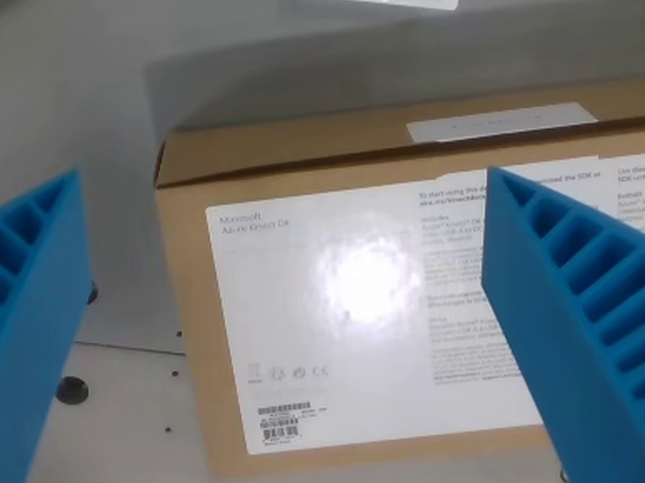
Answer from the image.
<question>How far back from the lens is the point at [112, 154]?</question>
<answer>46.7 centimeters</answer>
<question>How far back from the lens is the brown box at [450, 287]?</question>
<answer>43.5 centimeters</answer>
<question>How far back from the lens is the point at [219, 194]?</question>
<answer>41.1 centimeters</answer>
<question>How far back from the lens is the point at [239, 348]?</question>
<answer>44.5 centimeters</answer>
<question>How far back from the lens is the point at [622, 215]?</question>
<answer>42.2 centimeters</answer>
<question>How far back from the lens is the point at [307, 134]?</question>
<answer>43.8 centimeters</answer>
